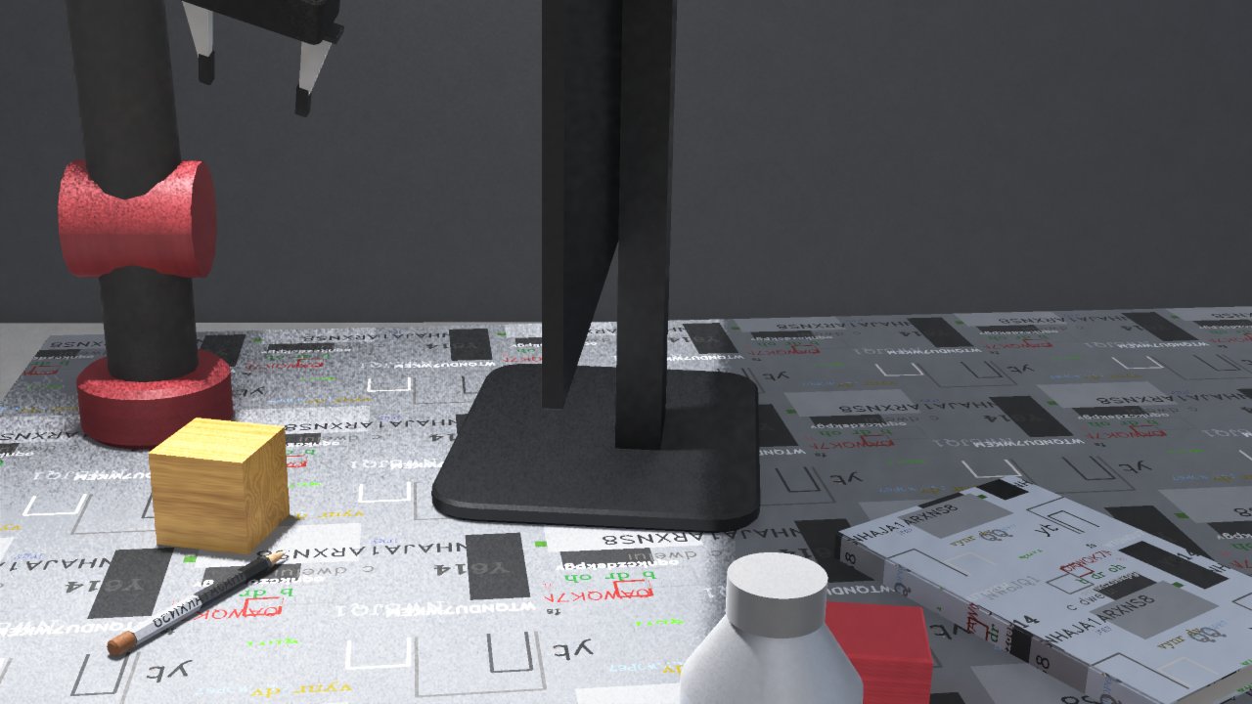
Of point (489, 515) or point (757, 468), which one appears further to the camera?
point (757, 468)

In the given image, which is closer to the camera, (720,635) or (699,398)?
(720,635)

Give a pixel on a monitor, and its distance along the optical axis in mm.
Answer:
(585, 217), 617 mm

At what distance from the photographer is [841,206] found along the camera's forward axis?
131.81 inches

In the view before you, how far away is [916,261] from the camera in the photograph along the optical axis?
3.40 meters

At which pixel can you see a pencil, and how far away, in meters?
(191, 604), 0.654 meters

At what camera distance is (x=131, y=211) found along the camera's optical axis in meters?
0.80

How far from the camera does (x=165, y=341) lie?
2.732ft

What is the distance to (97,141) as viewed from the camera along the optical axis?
789 millimetres

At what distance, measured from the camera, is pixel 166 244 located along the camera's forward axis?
80.5 cm

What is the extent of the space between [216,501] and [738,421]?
30.4cm

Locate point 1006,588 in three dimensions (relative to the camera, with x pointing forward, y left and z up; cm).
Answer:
(66.5, -17.0, -10.5)

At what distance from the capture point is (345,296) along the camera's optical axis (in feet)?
10.96

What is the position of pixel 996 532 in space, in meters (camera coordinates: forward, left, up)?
(0.720, -0.179, -0.087)

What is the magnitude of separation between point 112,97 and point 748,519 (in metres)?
0.40

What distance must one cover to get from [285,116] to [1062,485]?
8.693ft

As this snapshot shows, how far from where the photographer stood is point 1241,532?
75.6cm

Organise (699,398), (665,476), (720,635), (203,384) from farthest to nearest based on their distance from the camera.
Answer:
(699,398) → (203,384) → (665,476) → (720,635)

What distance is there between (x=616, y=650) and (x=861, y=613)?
0.367 ft
